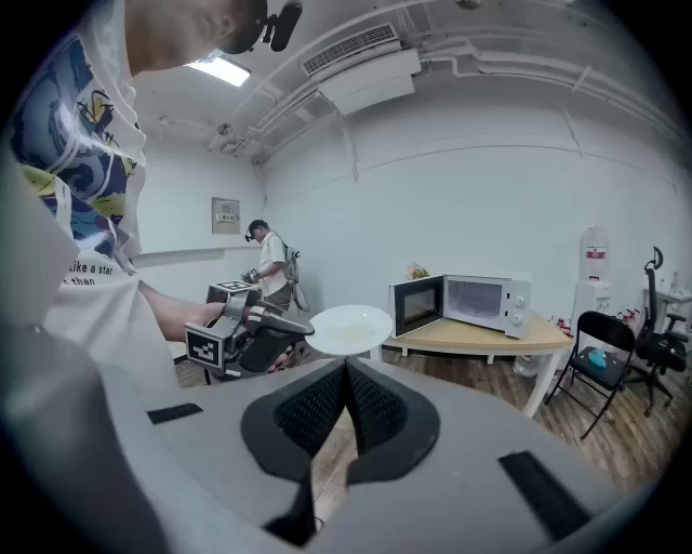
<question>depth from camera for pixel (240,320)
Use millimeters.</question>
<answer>203 mm</answer>
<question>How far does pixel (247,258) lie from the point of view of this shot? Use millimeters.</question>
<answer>2388 mm</answer>
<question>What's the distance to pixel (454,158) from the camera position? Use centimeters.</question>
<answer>118.4 cm</answer>
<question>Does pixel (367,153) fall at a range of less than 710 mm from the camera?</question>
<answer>no</answer>
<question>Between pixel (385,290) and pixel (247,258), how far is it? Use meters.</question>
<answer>2.180 m</answer>
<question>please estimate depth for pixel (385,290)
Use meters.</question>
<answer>1.699 m</answer>
